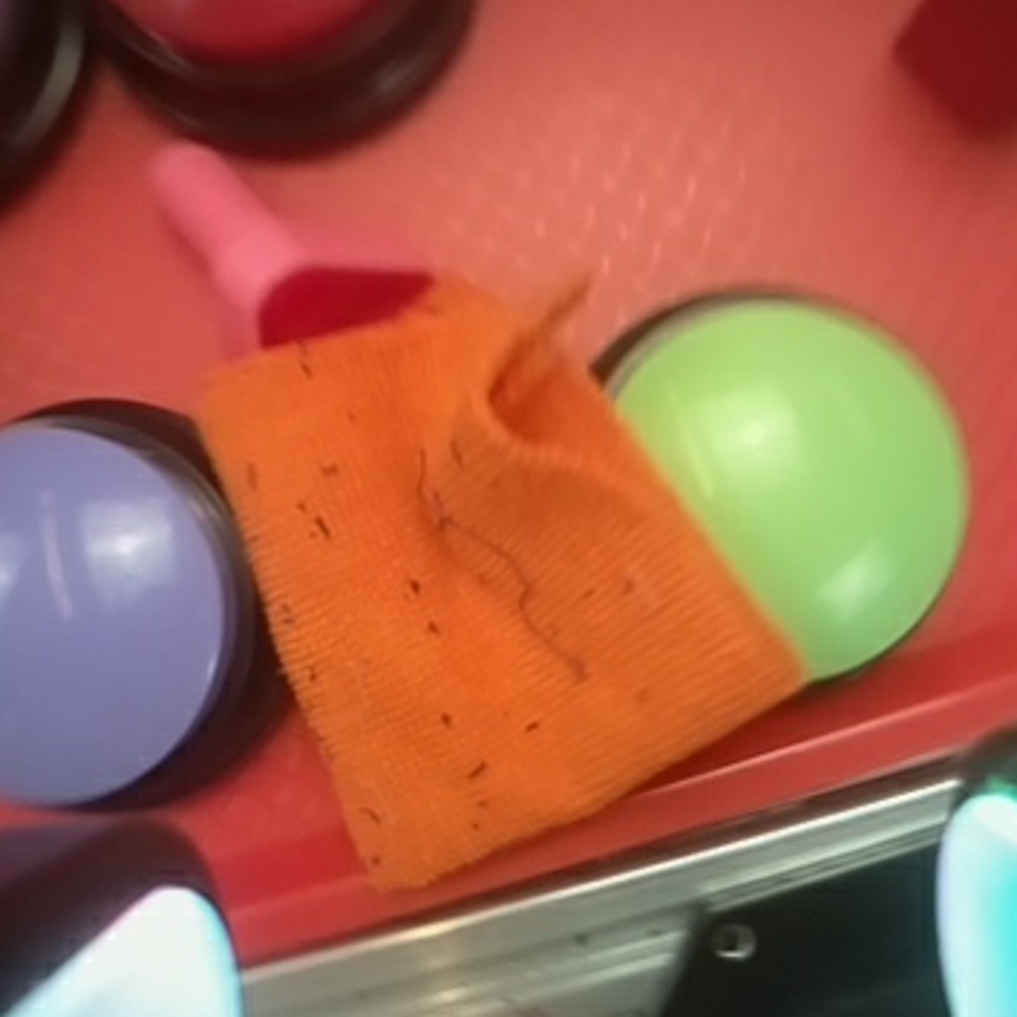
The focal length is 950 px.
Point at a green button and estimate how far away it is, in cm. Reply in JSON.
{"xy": [865, 545], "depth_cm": 18.7}
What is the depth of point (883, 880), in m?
0.199
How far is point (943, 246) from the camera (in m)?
0.227
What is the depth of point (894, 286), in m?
0.227
